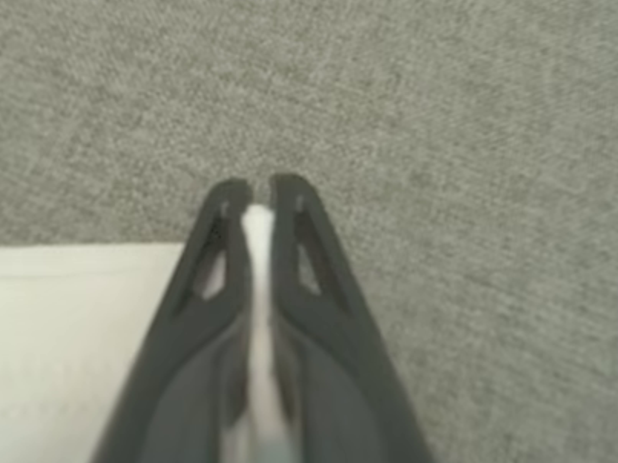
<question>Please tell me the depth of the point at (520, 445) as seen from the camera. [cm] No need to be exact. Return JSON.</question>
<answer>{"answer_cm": 11}</answer>
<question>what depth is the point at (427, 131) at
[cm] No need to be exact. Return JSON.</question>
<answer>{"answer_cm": 13}</answer>
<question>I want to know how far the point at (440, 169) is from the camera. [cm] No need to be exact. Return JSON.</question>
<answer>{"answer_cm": 13}</answer>
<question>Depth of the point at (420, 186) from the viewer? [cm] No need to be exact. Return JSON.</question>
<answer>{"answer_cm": 12}</answer>
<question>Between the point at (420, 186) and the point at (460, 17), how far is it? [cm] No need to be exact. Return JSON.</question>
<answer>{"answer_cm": 4}</answer>
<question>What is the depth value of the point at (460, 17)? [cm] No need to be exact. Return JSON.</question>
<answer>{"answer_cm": 14}</answer>
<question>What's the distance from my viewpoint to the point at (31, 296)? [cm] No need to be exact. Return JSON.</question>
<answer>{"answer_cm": 10}</answer>
